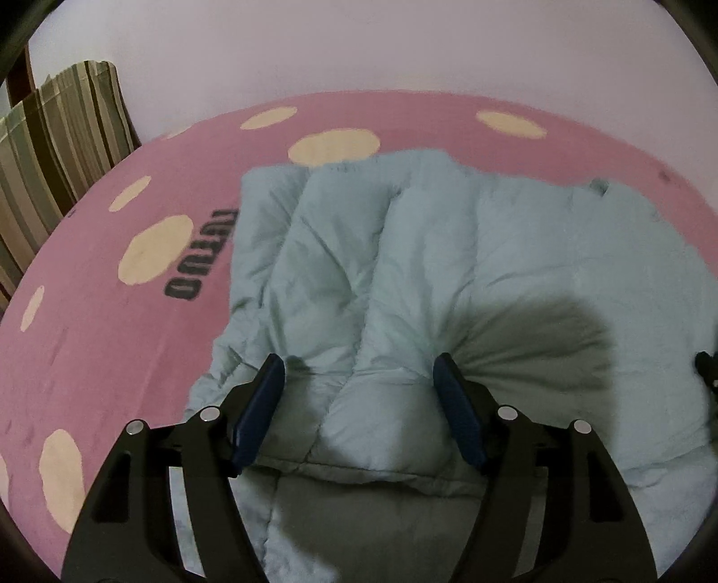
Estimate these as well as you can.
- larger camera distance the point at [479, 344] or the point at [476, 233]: The point at [476, 233]
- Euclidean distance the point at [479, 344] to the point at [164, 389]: 0.181 metres
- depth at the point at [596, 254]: 0.134 metres
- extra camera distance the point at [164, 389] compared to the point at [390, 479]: 0.053 metres
